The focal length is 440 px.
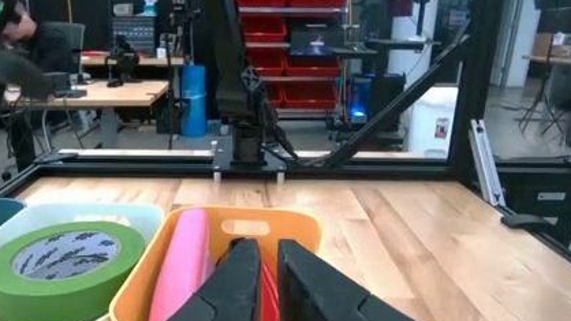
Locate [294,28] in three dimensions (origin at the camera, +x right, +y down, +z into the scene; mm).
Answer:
(64, -1225, 4224)

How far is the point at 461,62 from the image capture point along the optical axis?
0.774 meters

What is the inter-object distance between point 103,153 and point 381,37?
3.515 meters

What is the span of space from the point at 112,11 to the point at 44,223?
4306 millimetres

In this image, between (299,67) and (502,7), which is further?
(299,67)

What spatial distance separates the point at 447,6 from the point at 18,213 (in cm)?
401.2

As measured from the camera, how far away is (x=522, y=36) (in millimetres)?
4858

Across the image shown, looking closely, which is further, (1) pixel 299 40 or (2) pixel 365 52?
(1) pixel 299 40

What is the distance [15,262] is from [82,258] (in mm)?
49

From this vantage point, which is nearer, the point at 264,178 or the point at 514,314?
the point at 514,314

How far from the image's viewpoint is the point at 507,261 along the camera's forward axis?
20.97 inches

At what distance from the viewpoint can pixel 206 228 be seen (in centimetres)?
39.0

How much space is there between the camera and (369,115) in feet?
12.316

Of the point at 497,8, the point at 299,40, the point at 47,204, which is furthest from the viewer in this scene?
the point at 299,40

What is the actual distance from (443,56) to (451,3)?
3440 mm

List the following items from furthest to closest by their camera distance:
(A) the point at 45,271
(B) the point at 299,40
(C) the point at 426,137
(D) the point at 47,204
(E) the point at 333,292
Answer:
(B) the point at 299,40 > (C) the point at 426,137 > (D) the point at 47,204 > (A) the point at 45,271 > (E) the point at 333,292

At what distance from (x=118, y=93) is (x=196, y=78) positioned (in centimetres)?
202.3

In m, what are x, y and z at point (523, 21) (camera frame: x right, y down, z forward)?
(2.368, -1.391, 4.837)

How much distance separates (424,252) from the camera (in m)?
0.540

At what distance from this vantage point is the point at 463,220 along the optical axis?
0.643m

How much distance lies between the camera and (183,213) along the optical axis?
0.399 metres

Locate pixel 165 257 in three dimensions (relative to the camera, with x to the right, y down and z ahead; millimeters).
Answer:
(-97, 79, 346)

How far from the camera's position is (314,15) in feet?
13.830
